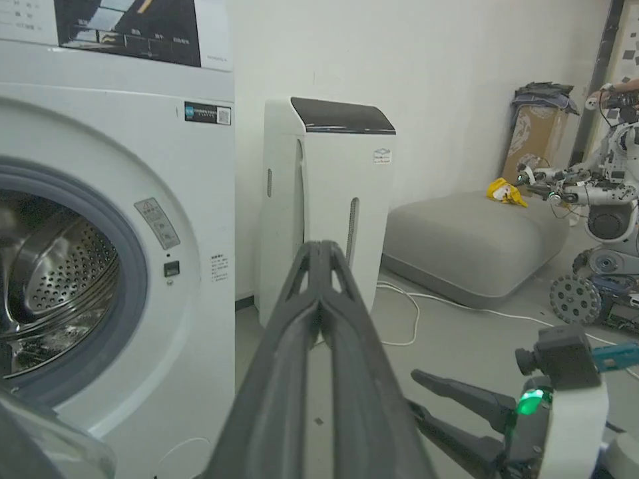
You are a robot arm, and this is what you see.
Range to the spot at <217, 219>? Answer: about 486 millimetres
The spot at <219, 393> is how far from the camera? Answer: about 599 millimetres
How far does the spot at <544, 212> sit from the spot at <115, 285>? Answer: about 1690 millimetres
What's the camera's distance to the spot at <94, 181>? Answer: about 385 millimetres
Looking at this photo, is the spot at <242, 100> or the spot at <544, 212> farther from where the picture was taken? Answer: the spot at <544, 212>
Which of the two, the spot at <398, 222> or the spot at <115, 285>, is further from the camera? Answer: the spot at <398, 222>
